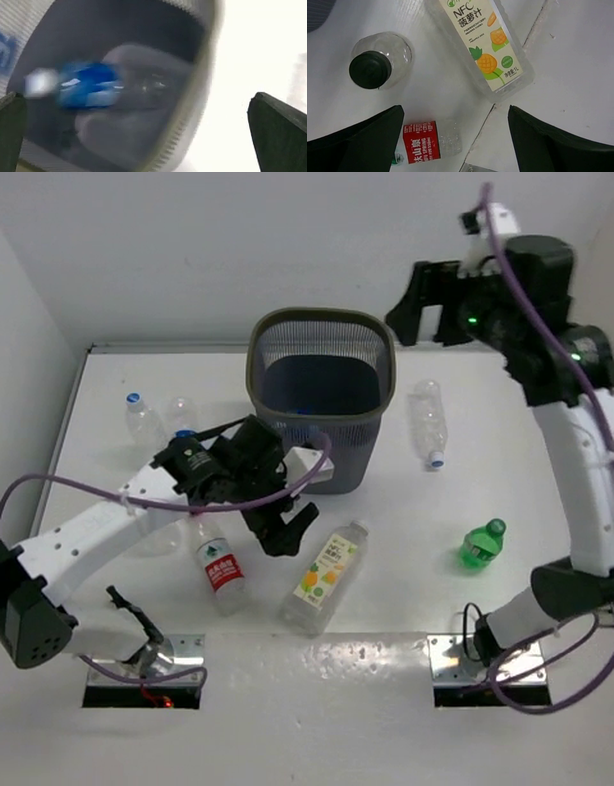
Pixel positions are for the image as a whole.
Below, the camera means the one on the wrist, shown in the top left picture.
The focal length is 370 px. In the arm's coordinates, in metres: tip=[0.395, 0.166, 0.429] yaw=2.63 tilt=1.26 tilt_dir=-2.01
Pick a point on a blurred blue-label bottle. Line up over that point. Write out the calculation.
Blurred blue-label bottle: at (86, 83)
Where the gripper would land: (203, 170)
Gap right in the image ≈ -0.139 m
Gap up in the image ≈ 0.105 m
Image right, in the arm's axes = (cos(yaw), sin(yaw)) = (cos(2.63), sin(2.63)) = (-0.872, 0.490)
Image up, in the arm's axes = (-sin(yaw), cos(yaw)) = (-0.490, -0.872)
Move = gap right × image right + gap up × image up = -0.139 × (-0.872, 0.490) + 0.105 × (-0.490, -0.872) = (0.070, -0.160) m
Goal = tip + move = (0.395, 0.166) + (0.070, -0.160) = (0.465, 0.006) m
Distance to move = √(0.070² + (-0.160)²) = 0.175 m
Already lined up (within 0.02 m)? 0.175 ≥ 0.02, so no
